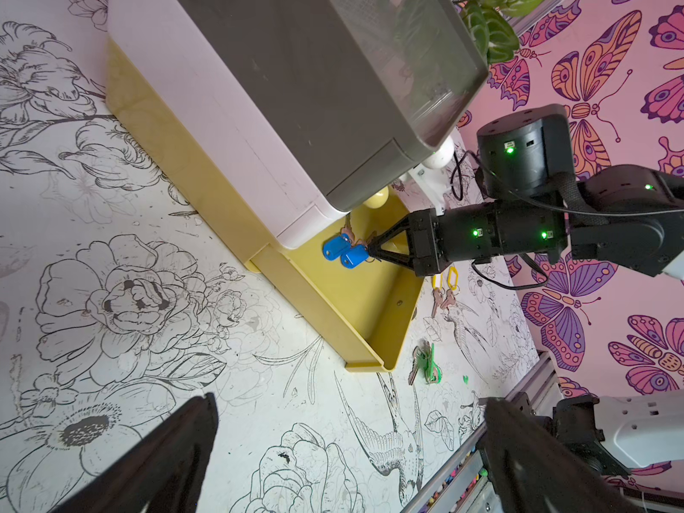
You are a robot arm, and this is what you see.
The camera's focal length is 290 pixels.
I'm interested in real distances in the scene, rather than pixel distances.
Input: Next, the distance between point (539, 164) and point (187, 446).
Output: about 26.8 centimeters
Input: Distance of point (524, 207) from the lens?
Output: about 24.3 centimeters
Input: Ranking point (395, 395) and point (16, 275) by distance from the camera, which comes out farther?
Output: point (395, 395)
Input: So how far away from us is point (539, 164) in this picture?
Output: about 21.9 centimeters
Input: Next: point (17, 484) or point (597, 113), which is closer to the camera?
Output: point (17, 484)
